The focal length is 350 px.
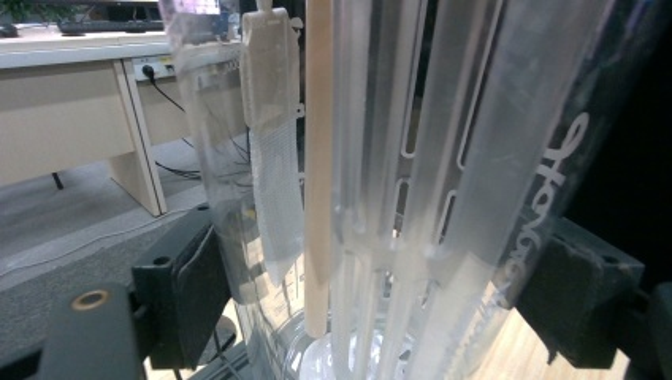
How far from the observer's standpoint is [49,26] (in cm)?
133.7

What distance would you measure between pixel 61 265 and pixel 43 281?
7.9 centimetres

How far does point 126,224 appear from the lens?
1.49 metres

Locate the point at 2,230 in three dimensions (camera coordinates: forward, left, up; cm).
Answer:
(142.8, 139.4, -16.7)

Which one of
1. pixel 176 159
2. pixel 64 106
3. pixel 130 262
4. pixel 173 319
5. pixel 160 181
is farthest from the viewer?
pixel 176 159

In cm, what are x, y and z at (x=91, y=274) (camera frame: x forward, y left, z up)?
(123.6, 88.8, -30.6)

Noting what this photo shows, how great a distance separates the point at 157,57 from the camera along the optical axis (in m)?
1.31

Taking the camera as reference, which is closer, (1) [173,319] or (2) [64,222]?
(1) [173,319]

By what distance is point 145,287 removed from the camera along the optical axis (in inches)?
2.55

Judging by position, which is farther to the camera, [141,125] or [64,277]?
[141,125]

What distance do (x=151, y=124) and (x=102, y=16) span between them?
76.3 centimetres

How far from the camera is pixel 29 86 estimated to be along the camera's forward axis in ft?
3.56

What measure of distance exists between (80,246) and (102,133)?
46.6cm

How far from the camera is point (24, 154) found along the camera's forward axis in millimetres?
1145

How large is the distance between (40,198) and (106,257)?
0.67 metres

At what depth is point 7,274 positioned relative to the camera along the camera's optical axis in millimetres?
1221

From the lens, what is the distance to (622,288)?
0.212ft
